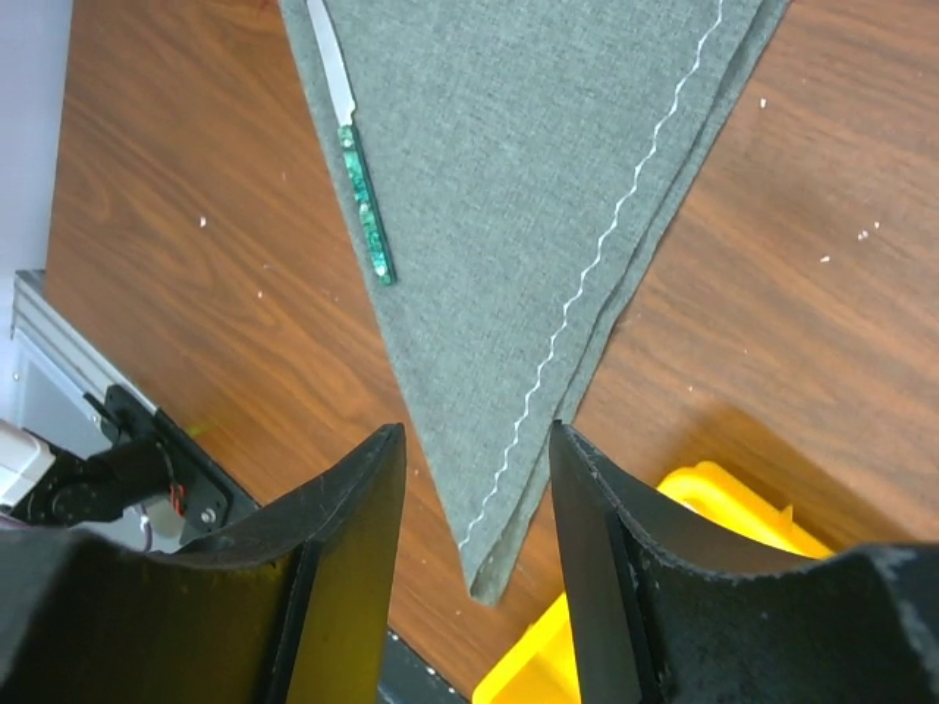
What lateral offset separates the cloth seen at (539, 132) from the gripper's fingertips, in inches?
right 1.4 inches

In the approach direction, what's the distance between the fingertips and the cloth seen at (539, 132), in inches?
9.7 inches

